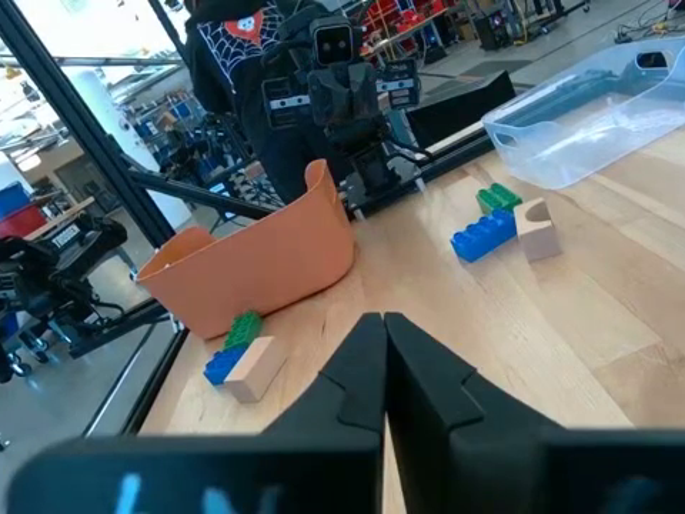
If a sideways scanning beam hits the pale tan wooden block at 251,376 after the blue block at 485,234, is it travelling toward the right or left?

left

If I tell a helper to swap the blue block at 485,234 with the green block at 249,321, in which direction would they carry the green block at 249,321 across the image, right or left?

right

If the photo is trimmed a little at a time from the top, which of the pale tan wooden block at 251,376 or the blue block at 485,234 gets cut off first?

the blue block

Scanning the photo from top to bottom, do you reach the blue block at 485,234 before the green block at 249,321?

yes

